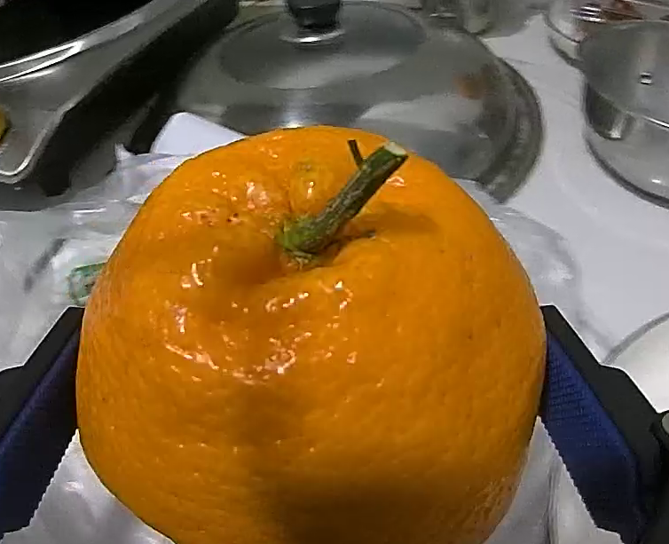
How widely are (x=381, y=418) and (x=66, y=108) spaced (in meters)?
0.34

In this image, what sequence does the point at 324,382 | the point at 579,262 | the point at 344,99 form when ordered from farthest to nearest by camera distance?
the point at 344,99
the point at 579,262
the point at 324,382

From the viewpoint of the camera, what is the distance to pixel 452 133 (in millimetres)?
328

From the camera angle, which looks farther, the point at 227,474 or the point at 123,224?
the point at 123,224

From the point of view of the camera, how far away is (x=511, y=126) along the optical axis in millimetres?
354

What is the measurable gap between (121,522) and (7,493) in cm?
16.8

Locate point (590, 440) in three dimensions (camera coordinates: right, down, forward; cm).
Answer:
(4.3, 3.1, 8.4)

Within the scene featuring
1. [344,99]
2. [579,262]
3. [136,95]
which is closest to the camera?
[579,262]

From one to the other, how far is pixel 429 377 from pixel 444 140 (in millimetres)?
271

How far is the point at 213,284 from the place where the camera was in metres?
0.08

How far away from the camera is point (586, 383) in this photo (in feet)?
0.29

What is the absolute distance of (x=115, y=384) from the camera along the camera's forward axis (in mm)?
80

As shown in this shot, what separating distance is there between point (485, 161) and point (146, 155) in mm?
209

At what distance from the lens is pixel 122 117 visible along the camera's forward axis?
430mm

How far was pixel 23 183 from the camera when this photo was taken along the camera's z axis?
1.033 ft

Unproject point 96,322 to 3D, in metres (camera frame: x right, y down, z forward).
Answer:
(-0.040, 0.010, 0.086)

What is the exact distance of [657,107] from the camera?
11.31 inches

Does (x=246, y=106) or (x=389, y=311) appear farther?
(x=246, y=106)

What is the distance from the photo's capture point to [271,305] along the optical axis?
0.08 metres

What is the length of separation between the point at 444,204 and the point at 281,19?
0.35 meters

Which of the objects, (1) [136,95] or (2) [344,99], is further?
(1) [136,95]

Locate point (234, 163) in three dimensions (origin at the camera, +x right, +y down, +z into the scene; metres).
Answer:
(-0.017, -0.019, 0.093)

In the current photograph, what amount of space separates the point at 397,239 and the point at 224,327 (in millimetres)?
29
